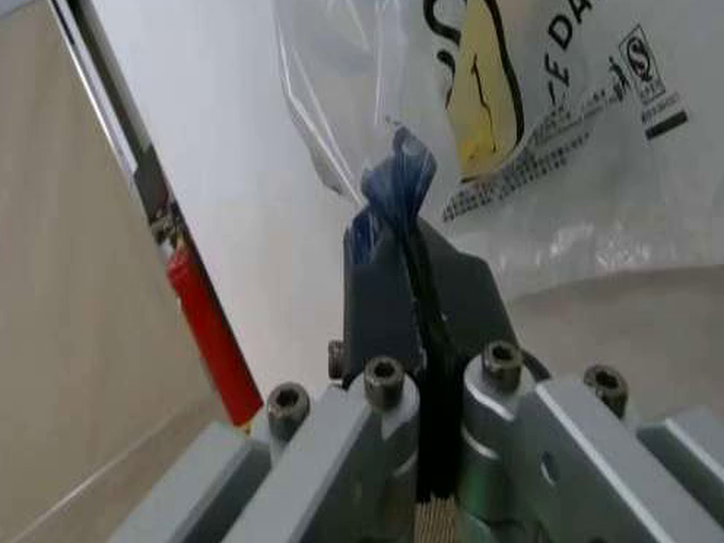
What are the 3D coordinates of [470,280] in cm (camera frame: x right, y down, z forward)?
(2.7, 0.2, 11.7)

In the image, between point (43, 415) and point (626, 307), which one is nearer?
point (626, 307)

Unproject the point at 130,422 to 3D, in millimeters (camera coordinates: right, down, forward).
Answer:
(-961, 469, 1974)

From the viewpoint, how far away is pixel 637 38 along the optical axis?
1.006 feet

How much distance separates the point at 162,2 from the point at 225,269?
0.381 meters

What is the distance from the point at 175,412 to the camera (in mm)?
2022

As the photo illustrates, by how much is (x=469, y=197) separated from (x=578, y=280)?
112 millimetres

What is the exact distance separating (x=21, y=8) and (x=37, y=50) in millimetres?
140

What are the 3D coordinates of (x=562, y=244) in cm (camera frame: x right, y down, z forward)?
(16.8, -1.7, 39.7)

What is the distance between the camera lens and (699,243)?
30.8 cm

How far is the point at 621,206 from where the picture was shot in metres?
0.350

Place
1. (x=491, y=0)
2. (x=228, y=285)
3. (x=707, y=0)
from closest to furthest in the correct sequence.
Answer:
1. (x=707, y=0)
2. (x=491, y=0)
3. (x=228, y=285)

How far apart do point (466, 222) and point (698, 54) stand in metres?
0.214

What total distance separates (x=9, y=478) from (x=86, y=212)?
0.801m

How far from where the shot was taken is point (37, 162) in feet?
6.091

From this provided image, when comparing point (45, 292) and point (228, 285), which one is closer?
point (228, 285)

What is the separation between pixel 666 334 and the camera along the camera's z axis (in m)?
0.395

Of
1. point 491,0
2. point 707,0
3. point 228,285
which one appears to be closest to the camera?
point 707,0

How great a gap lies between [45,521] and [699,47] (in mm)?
2194

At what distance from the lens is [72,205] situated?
6.265 feet

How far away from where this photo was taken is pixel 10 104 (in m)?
1.823

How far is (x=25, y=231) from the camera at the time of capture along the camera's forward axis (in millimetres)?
1831
